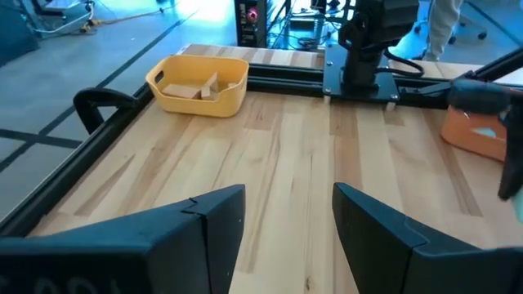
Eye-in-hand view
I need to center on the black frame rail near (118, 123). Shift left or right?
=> Easy: left.
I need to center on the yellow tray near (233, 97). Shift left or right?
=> Easy: left.
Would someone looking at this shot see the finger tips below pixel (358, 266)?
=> No.
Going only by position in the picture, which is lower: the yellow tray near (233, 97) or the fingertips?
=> In the picture, the fingertips appear lower than the yellow tray near (233, 97).
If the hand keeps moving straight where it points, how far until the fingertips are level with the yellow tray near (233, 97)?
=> Around 31.5 centimetres forward.
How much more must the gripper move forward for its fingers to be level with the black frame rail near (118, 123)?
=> 29.7 centimetres along the approach axis.
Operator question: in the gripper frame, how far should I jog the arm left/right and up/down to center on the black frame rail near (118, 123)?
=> The gripper should go 23.5 centimetres left and 4.5 centimetres down.
